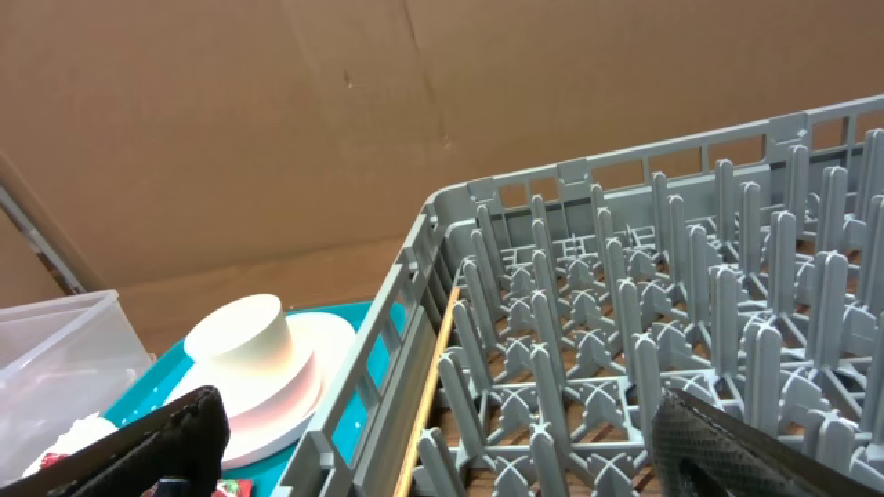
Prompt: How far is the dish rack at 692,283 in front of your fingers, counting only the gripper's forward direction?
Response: 8.3 in

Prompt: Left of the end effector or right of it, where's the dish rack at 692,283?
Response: right

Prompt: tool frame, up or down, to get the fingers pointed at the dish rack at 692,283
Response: down

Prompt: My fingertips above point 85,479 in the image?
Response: yes

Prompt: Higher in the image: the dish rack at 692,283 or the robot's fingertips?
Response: the dish rack at 692,283

